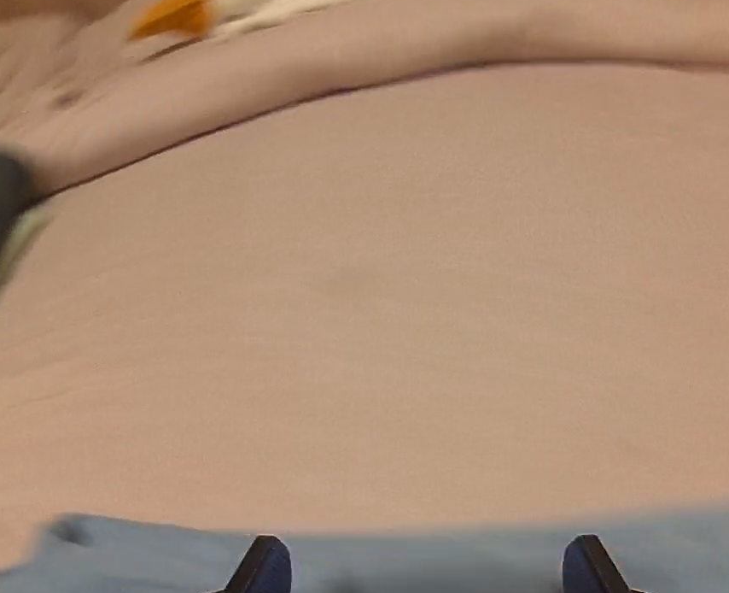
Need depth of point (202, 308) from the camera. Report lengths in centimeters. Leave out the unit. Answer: 31.1
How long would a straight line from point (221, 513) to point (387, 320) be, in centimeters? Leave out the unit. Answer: 12.1
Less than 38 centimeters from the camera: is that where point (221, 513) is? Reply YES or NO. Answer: YES.
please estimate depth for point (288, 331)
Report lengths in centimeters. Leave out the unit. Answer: 27.5
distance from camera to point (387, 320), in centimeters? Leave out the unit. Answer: 26.2
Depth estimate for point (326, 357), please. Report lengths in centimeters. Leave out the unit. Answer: 25.5
